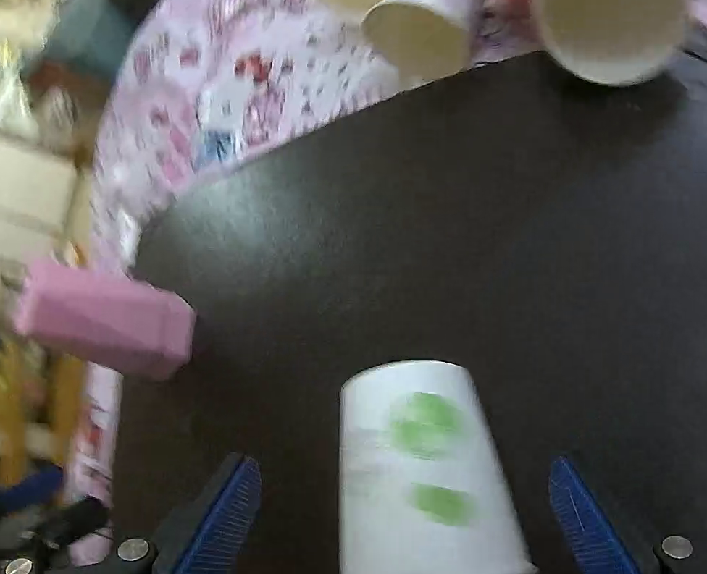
From the surface at (484, 459) to the dark square mat at pixel (566, 265) it is 10 cm.
From the surface at (155, 90) to the surface at (387, 46) it is 35 cm.
From the surface at (603, 40) to the surface at (158, 112) it is 47 cm.
From the surface at (566, 295) to the surface at (324, 310) it is 13 cm.
Of the two, the surface at (155, 90) and the surface at (603, 40), the farther is the surface at (155, 90).
